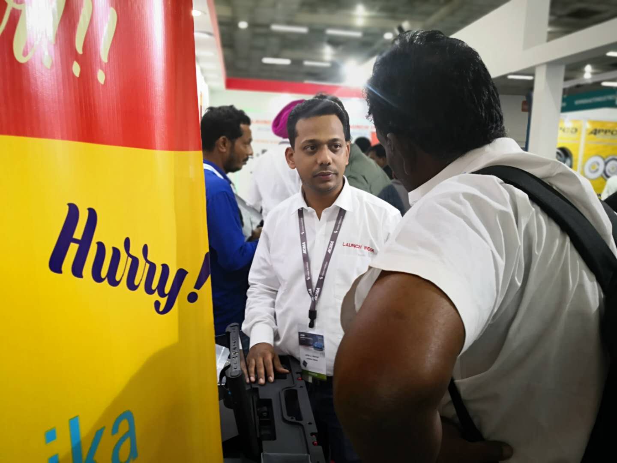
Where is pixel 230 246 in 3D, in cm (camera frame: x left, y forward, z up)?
(32, 171, -6)

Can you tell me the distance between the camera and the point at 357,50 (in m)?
11.3

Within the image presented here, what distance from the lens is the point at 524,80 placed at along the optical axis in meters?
2.78

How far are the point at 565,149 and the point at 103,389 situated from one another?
918 centimetres

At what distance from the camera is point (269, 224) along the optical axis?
1582mm

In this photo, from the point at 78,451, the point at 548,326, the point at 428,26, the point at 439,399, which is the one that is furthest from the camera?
the point at 428,26

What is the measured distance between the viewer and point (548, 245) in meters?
0.58

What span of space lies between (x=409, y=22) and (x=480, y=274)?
33.2 ft

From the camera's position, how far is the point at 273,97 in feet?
22.9

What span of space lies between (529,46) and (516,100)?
3.93 metres

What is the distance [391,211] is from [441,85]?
832mm

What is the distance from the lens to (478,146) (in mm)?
705

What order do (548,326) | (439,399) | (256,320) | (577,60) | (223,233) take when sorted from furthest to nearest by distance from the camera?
(577,60) > (223,233) > (256,320) > (548,326) > (439,399)

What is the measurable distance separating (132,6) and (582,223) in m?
0.80

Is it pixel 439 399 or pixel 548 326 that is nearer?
pixel 439 399

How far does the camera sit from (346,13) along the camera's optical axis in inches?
339

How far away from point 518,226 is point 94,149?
0.67 metres

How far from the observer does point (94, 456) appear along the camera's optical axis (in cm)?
75

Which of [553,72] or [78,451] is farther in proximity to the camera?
[553,72]

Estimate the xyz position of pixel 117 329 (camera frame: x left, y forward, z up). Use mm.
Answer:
(345, 758, -176)

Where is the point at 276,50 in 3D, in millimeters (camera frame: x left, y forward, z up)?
(914, 11875, 5105)

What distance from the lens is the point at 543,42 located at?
4.25 m

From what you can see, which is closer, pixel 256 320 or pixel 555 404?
pixel 555 404
